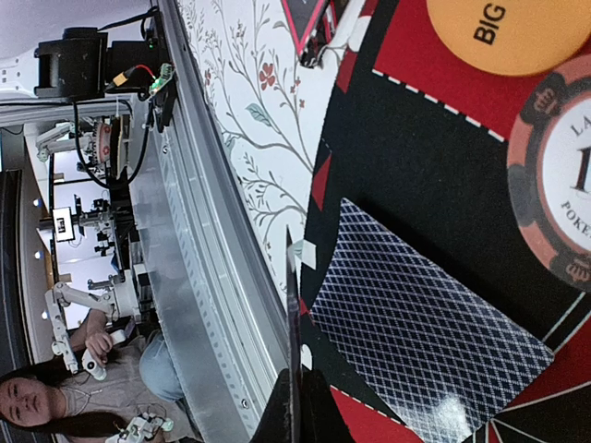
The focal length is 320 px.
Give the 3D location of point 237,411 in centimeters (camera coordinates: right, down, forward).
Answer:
(-6.0, 19.3, 27.5)

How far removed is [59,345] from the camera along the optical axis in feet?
2.092

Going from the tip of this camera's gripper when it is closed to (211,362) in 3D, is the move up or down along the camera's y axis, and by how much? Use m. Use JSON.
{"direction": "down", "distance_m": 0.102}

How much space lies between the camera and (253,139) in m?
0.172

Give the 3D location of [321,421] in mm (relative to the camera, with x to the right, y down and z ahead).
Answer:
(6, 47, 63)

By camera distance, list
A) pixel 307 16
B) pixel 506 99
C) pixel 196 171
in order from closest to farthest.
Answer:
pixel 506 99 < pixel 307 16 < pixel 196 171

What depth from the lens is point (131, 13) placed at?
436 millimetres

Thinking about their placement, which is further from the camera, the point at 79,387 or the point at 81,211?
the point at 81,211

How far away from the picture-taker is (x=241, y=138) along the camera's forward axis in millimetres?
183

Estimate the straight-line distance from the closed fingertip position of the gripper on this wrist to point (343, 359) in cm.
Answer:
4.1

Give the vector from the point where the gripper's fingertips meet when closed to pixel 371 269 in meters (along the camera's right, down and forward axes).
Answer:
(0.024, -0.035, 0.012)

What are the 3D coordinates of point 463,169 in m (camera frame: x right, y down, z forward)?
(0.045, -0.014, 0.077)

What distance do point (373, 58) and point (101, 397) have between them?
1.067m

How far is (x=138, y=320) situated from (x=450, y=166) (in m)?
1.022

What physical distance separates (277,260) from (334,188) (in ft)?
0.209

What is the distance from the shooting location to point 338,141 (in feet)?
0.377

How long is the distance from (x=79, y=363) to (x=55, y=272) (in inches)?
115.60

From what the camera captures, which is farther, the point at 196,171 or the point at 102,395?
the point at 102,395

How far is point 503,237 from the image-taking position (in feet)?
0.228

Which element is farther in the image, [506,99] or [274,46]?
[274,46]

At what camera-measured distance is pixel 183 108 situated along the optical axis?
0.274 m

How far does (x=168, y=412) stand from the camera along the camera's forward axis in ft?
2.578

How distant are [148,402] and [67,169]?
11.350 ft

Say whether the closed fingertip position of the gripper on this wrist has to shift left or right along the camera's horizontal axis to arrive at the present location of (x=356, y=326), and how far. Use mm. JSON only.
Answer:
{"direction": "right", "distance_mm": 21}

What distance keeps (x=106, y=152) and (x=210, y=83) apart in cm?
64.2

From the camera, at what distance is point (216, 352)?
0.950 feet

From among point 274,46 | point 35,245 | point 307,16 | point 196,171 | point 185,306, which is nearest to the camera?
point 307,16
